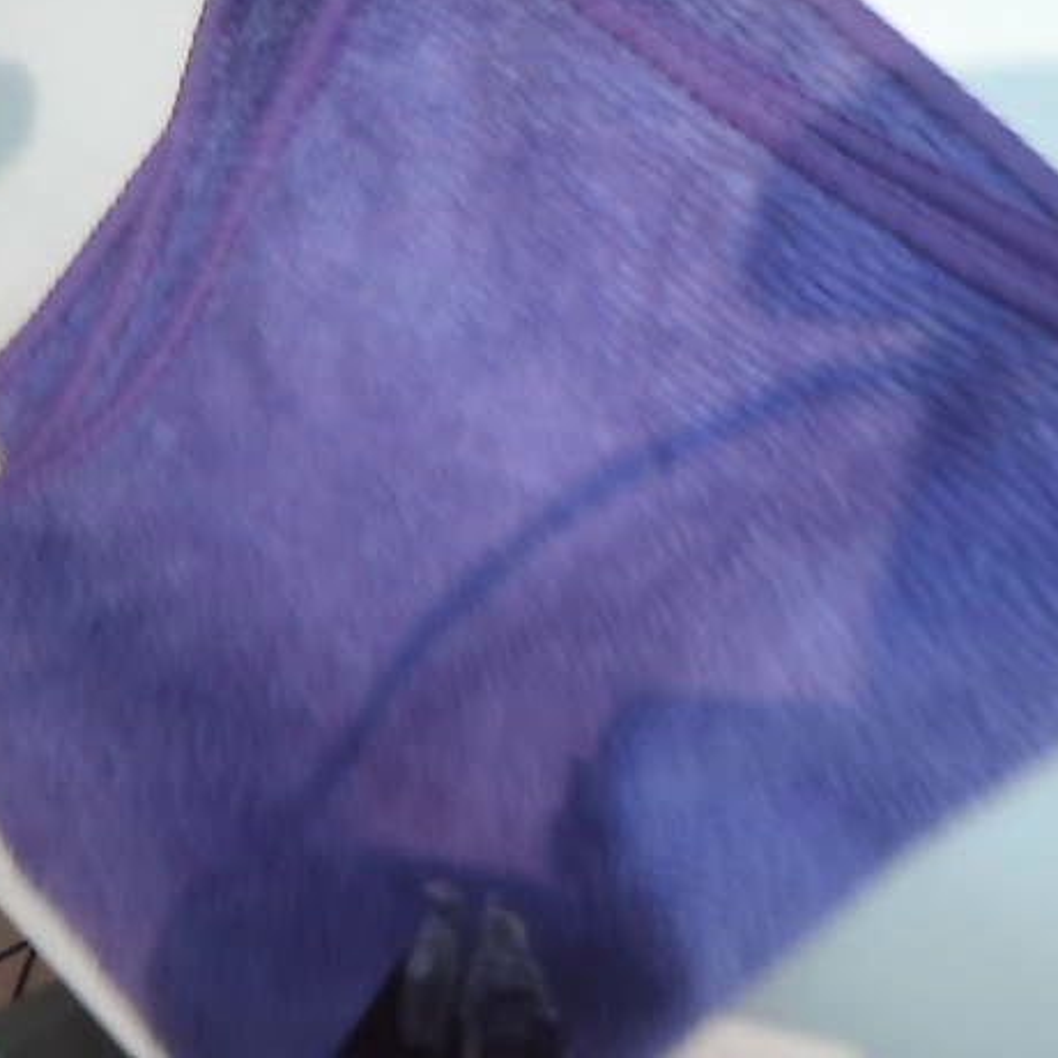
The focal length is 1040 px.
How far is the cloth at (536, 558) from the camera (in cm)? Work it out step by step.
Physical span ≈ 15.0 cm
Edge pixels: (114, 207), (893, 856)
Span in pixels = √((893 − 114)² + (856 − 207)²) = 1014 px
Distance from the camera = focal length × physical span ÷ span in pixels = 1040 × 15.0 ÷ 1014 = 15.4 cm
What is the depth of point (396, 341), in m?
0.150
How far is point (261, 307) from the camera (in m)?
0.158
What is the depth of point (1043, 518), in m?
0.126
